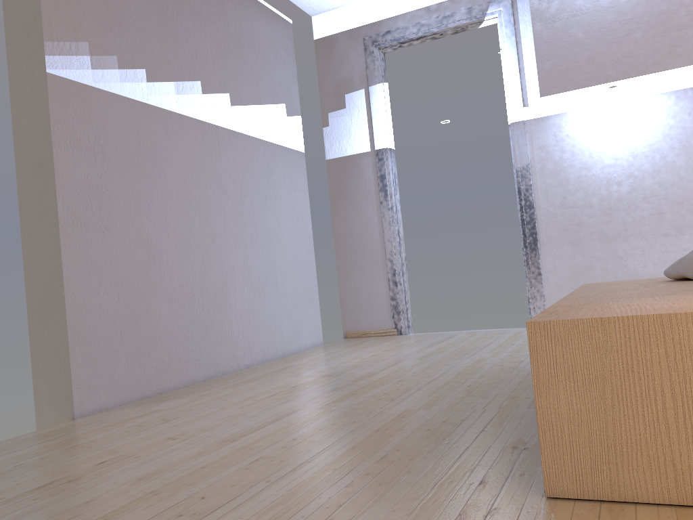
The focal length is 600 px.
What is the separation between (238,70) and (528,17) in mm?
1846

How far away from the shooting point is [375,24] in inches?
166

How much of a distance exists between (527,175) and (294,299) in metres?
1.66

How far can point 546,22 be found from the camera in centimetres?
352

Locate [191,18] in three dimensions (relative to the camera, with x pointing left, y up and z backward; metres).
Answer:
(0.80, 1.25, -3.12)

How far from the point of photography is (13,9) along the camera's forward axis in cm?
235

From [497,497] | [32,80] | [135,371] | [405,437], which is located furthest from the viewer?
[135,371]

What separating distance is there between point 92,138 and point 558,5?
269 centimetres

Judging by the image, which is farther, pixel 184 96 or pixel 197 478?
pixel 184 96

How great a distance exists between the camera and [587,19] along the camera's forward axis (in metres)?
3.43

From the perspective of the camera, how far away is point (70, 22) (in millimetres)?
2406

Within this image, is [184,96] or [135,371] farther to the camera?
[184,96]

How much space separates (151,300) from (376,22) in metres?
2.65

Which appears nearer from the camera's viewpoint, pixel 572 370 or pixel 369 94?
pixel 572 370

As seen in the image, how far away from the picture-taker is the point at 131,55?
8.84 ft

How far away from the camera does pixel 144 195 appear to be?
2.68m

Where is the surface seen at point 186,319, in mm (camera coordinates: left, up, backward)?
(756, -280, -2837)

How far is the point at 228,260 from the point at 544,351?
236 cm

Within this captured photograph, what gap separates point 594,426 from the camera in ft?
3.28

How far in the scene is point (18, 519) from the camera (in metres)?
1.20

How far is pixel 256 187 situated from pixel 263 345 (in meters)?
0.92

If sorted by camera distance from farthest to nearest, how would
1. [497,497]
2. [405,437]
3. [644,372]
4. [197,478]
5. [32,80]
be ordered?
[32,80] > [405,437] > [197,478] > [497,497] > [644,372]

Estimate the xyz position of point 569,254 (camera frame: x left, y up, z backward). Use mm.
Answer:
(-1371, 31, -3689)
